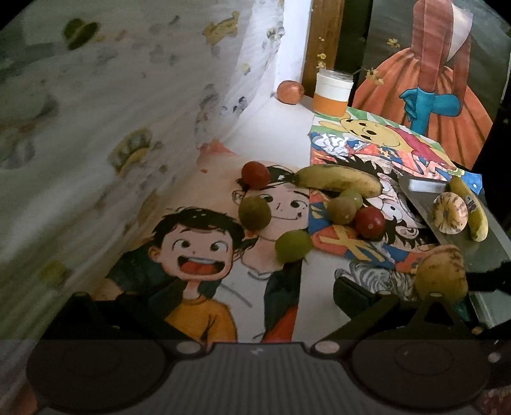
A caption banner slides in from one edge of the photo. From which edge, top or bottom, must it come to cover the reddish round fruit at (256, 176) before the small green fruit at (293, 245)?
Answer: top
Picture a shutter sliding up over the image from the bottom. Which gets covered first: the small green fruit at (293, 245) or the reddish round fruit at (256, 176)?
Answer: the small green fruit
